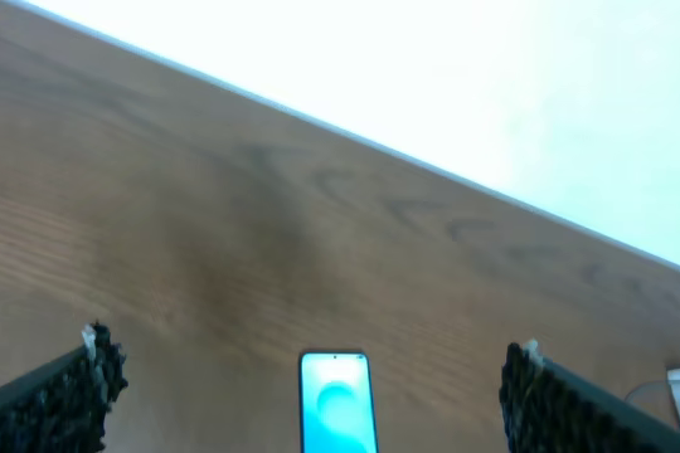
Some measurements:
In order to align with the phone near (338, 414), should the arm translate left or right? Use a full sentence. To line up with the phone near (338, 414), the gripper must shift right.
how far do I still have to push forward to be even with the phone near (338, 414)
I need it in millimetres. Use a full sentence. The gripper's remaining advance to be level with the phone near (338, 414) is 203 mm.
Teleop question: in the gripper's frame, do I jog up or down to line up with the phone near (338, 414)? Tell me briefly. Go down.
